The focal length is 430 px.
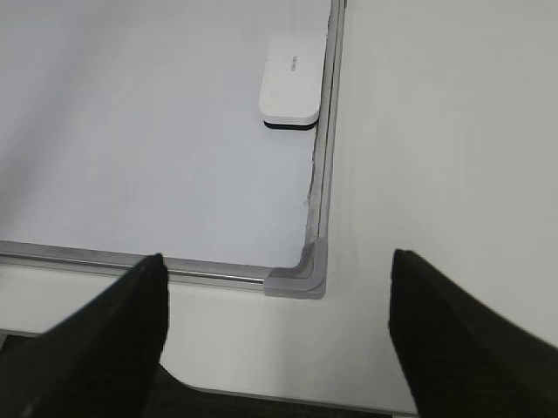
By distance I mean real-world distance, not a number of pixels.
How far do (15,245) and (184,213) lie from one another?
0.144 meters

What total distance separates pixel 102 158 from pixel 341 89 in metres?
0.259

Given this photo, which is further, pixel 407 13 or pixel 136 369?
pixel 407 13

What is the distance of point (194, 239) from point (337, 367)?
15.3 centimetres

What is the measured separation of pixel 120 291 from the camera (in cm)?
9.5

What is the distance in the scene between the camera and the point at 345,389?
0.294m

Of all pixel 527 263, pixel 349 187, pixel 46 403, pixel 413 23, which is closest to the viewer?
pixel 46 403

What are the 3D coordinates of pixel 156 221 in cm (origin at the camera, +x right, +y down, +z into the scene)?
(-10.9, 2.5, 37.7)

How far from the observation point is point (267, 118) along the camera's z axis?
1.416 feet

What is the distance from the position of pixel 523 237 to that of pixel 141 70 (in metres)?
0.429

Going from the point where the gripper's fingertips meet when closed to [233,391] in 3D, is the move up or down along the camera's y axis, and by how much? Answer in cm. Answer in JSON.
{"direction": "down", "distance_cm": 11.3}

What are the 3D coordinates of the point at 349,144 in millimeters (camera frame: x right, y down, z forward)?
(67, -48, 422)

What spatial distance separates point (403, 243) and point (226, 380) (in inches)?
6.86

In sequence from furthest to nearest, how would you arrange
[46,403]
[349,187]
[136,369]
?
[349,187], [136,369], [46,403]

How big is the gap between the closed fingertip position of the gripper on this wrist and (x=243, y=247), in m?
0.237

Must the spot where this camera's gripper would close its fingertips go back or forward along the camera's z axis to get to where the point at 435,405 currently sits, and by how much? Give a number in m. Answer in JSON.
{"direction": "back", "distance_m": 0.030}

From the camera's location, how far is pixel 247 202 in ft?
1.253

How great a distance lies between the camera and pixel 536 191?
0.374 m

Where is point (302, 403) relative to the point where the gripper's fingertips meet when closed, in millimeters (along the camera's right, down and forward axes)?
(16, 119, 174)

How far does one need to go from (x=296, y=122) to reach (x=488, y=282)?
0.726 feet

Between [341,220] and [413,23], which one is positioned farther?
[413,23]

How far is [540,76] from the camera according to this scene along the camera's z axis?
18.06 inches

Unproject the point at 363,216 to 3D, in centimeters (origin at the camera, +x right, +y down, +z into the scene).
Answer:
(7.2, 2.0, 37.2)

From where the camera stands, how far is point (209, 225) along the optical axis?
0.371 metres

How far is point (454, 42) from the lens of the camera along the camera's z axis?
502 millimetres

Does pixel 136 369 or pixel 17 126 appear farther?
pixel 17 126

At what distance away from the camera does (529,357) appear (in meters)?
0.070
